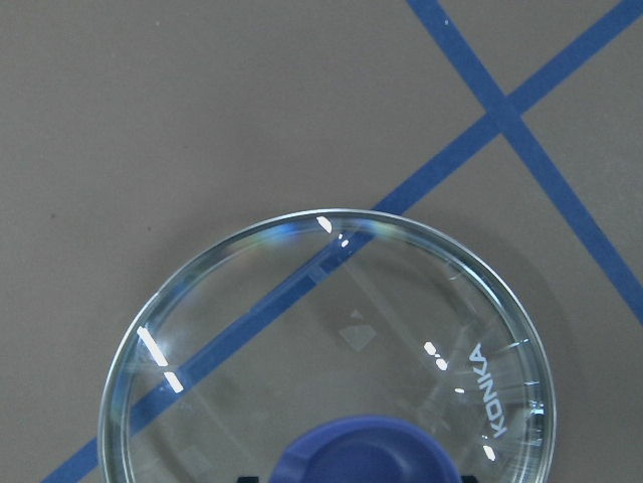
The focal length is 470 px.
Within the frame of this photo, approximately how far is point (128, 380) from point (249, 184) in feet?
0.307

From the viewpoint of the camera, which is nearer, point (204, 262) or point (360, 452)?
point (360, 452)

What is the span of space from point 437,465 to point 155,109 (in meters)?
0.166

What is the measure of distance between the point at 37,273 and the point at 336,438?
0.431 feet

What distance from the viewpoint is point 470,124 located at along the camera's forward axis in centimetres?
19.1

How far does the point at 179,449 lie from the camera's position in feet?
0.638

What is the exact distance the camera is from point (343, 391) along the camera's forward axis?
0.648ft

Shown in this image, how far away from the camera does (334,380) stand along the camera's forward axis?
197 millimetres

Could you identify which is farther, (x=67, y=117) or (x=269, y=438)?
(x=269, y=438)

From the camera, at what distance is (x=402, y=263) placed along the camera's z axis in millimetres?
192

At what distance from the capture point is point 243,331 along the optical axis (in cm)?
19.2

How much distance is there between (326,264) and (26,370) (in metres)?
0.128

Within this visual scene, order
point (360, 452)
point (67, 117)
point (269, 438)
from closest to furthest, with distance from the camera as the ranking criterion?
point (360, 452)
point (67, 117)
point (269, 438)

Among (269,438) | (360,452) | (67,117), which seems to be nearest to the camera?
(360,452)

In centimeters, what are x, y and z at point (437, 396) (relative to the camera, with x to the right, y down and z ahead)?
(4.9, 6.5, 19.8)

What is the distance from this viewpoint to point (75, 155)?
180 mm

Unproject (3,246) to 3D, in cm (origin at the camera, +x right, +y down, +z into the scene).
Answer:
(-12.4, 0.1, 18.1)

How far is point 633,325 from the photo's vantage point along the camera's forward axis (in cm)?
20.7

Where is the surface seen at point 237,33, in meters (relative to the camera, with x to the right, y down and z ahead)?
(-0.032, -0.081, 0.180)

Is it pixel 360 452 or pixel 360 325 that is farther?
pixel 360 325

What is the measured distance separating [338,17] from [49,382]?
7.33 inches

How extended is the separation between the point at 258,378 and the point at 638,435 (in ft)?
0.579

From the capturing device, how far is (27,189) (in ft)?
0.590
